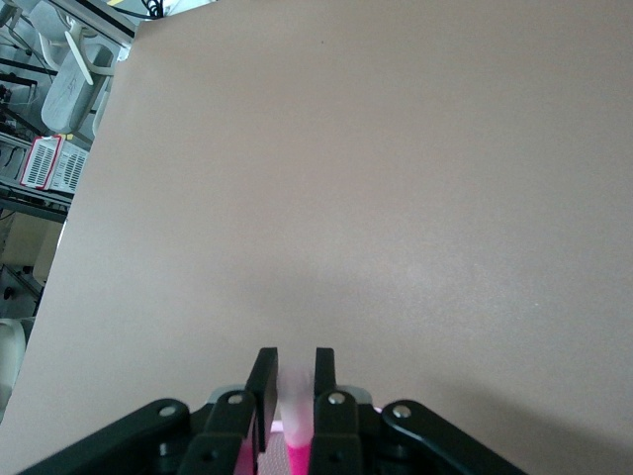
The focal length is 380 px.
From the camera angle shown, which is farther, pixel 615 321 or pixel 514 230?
pixel 514 230

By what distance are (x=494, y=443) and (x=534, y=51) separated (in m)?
0.257

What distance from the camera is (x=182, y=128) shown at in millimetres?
505

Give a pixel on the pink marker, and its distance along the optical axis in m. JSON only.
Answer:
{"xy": [295, 410], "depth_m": 0.159}

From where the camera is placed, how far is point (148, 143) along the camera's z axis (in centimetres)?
54.7

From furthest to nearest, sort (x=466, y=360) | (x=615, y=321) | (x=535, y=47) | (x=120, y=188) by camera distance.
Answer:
(x=120, y=188), (x=535, y=47), (x=466, y=360), (x=615, y=321)

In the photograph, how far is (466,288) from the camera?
0.828 ft

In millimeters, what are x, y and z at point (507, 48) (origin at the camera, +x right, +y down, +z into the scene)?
(136, -139, 274)

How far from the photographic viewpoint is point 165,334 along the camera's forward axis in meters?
0.425

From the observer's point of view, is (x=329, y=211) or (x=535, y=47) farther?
(x=329, y=211)

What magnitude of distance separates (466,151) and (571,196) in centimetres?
7.4

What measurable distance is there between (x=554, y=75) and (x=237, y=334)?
325mm

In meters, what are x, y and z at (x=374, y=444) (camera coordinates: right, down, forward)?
(0.016, 0.057, 0.108)

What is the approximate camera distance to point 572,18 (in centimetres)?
25.3

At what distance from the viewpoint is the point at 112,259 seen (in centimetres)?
53.1

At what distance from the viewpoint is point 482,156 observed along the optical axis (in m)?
0.266

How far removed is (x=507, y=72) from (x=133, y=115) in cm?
54.4

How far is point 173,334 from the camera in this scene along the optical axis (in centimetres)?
41.7
